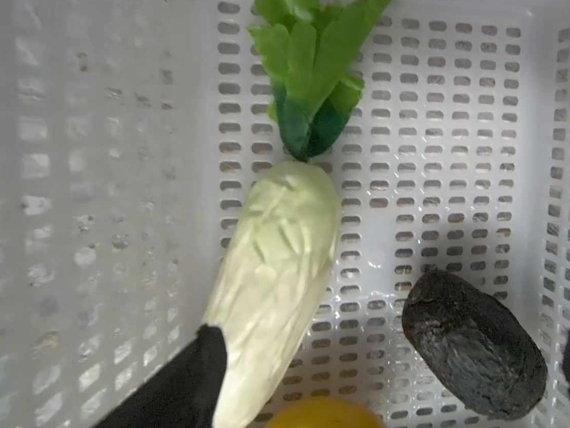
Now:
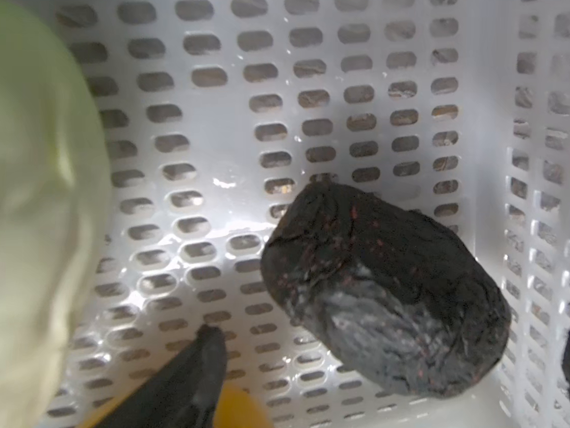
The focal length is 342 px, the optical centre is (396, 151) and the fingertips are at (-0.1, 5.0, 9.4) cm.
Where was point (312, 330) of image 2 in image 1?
[434, 360]
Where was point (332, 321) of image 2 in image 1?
[453, 352]
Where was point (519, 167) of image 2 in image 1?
[549, 270]
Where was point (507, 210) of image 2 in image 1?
[541, 298]
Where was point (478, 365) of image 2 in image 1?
[531, 395]
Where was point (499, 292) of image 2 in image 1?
[539, 351]
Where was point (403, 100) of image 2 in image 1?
[480, 223]
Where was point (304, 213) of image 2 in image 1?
[434, 286]
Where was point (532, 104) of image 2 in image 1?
[557, 234]
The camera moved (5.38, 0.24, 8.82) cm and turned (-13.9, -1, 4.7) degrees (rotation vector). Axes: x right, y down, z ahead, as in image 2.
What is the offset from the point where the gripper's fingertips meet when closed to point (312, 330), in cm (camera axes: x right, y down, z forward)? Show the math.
In image 1: (434, 360)
Lens distortion: small
Without the rotation = (434, 360) rotated by (13.9, 1, -4.7) degrees = (448, 256)
Shift in x = 448 - 312 = 136 px
Pixels from centre = 448 - 396 = 52 px
Depth = (focal length × move right - pixels from centre × move ahead) / shift = (342 × 5.38 - 52 × 8.82) / 136 = (1839.96 - 458.64) / 136 = 1381.32 / 136 = 10.2 cm
Right of the camera ≈ -2.5 cm
Down from the camera ≈ 5.0 cm
Offset = (right, down, depth) - fingertips = (-2.5, 5.0, 10.2) - (-0.1, 5.0, 9.4) = (-2.4, 0.0, 0.8) cm
Would the fingertips close on that exact spot? maybe
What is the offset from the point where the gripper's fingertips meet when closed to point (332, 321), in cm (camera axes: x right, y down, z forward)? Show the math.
In image 1: (453, 352)
Lens distortion: small
Without the rotation = (453, 352) rotated by (13.9, 1, -4.7) degrees = (465, 248)
Shift in x = 465 - 332 = 133 px
Pixels from centre = 465 - 396 = 69 px
Depth = (focal length × move right - pixels from centre × move ahead) / shift = (342 × 5.38 - 69 × 8.82) / 133 = (1839.96 - 608.58) / 133 = 1231.38 / 133 = 9.3 cm
Right of the camera ≈ -1.7 cm
Down from the camera ≈ 4.3 cm
Offset = (right, down, depth) - fingertips = (-1.7, 4.3, 9.3) - (-0.1, 5.0, 9.4) = (-1.6, -0.7, -0.1) cm
Would the fingertips close on that exact spot? yes
